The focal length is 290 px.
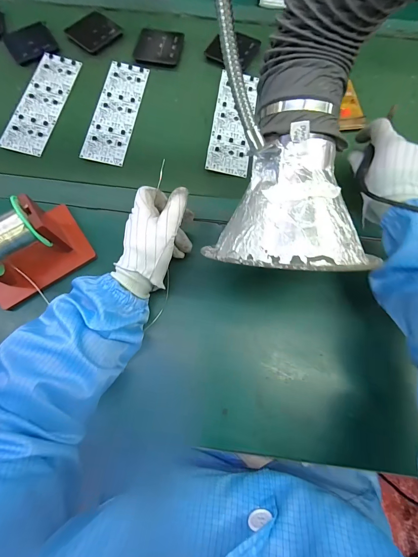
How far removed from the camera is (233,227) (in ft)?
0.911

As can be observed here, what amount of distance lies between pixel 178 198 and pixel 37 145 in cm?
29.5

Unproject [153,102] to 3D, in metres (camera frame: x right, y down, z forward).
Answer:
(-0.098, -0.308, 0.508)

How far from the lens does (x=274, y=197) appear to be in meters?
0.253

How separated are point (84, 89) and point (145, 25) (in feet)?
0.612

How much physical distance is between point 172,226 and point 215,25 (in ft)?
1.568

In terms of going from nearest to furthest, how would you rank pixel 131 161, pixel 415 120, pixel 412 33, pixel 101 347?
pixel 101 347
pixel 131 161
pixel 415 120
pixel 412 33

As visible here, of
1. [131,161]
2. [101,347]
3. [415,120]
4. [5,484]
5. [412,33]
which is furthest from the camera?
[412,33]

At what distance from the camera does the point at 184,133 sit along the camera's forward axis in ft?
1.641

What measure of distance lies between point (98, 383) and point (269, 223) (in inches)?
9.57

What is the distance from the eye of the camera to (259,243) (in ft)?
0.807

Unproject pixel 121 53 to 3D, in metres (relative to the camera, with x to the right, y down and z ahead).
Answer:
(-0.160, -0.414, 0.533)

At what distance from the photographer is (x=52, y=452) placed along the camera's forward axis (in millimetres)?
284

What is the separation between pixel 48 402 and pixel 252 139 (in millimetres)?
314

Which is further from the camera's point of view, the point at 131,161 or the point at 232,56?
the point at 131,161

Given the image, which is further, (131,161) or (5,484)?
(131,161)

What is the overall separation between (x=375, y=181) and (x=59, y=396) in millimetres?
439

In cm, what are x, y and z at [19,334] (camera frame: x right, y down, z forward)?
(-19.7, 5.9, 30.3)

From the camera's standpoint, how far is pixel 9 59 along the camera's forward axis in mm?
528

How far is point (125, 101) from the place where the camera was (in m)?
0.501

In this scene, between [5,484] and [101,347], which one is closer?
[5,484]

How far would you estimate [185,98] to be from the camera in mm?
517

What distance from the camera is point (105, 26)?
1.775 feet
